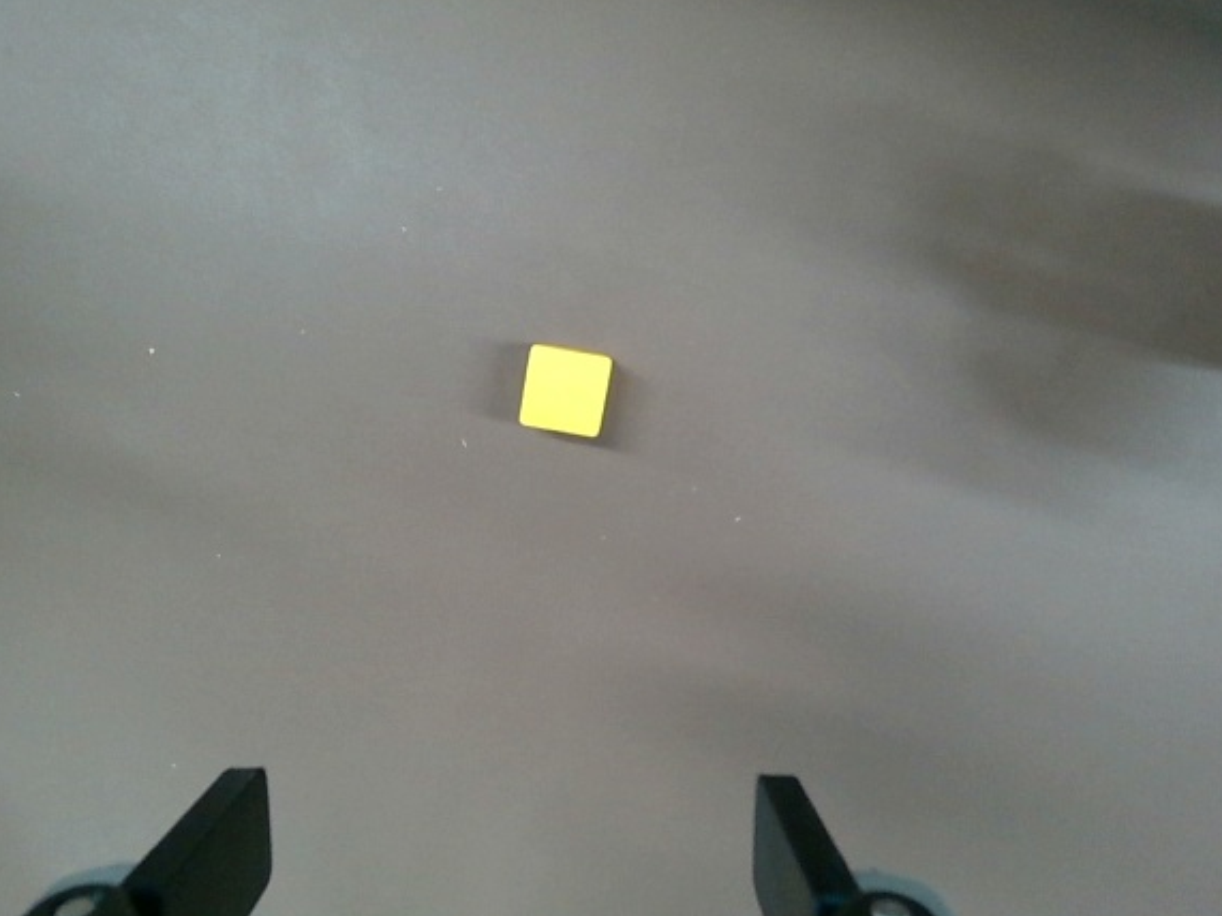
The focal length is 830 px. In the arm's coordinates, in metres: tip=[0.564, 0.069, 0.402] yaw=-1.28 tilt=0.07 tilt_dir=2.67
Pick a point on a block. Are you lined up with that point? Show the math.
Block: pixel (570, 390)
Spot straight below the gripper: (580, 483)
Gap right in the image ≈ -0.005 m
Gap up in the image ≈ 0.065 m
Image right, in the arm's axes = (cos(yaw), sin(yaw)) = (cos(-1.28), sin(-1.28)) = (0.287, -0.958)
Image up, in the arm's axes = (-sin(yaw), cos(yaw)) = (0.958, 0.287)
Move = gap right × image right + gap up × image up = -0.005 × (0.287, -0.958) + 0.065 × (0.958, 0.287) = (0.061, 0.023) m
Goal = tip + move = (0.564, 0.069) + (0.061, 0.023) = (0.625, 0.092) m
Length of the move = √(0.061² + 0.023²) = 0.065 m
Lined up (within 0.02 m)? 0.065 ≥ 0.02, so no
